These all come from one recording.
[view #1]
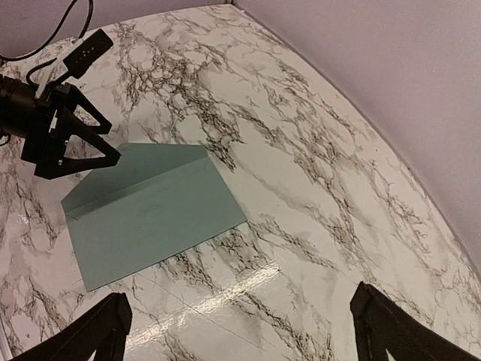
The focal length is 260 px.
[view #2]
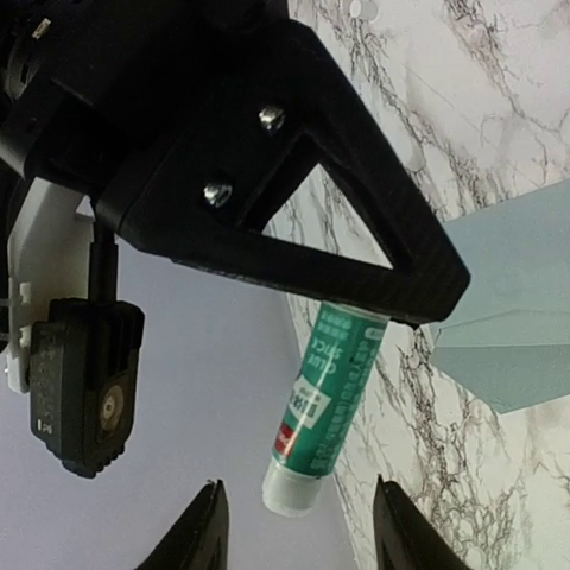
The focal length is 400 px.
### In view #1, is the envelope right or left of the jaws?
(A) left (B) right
A

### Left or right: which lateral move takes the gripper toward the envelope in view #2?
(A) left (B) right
B

